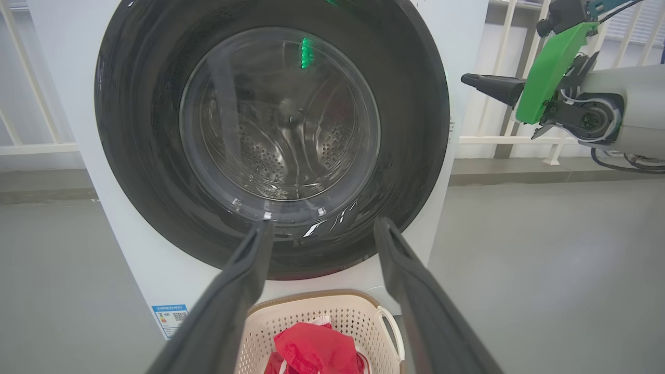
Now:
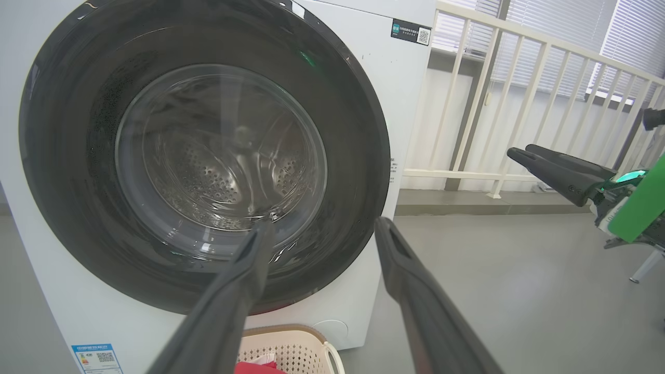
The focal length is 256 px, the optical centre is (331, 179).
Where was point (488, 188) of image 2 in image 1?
[544, 154]
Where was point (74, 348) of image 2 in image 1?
[154, 308]
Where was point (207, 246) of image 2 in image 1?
[268, 214]
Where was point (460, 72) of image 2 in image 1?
[513, 24]
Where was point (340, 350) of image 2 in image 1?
[391, 315]
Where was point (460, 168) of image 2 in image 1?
[513, 132]
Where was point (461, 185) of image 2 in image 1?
[513, 152]
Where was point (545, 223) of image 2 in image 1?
[611, 190]
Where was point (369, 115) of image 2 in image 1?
[426, 69]
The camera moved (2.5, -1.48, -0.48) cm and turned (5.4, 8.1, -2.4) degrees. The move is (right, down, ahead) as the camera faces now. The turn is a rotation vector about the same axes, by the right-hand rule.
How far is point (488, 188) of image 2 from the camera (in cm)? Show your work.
In image 1: (544, 154)
Lens distortion: small
Corrected for the turn = (544, 154) rotated by (-5.4, -8.1, 2.4) degrees = (489, 187)
Parallax in x = 489 - 488 = 1 px, too small to triangulate
Depth: about 168.0 cm
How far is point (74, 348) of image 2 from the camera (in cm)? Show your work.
In image 1: (154, 308)
Lens distortion: too large to triangulate
Depth: about 40.3 cm
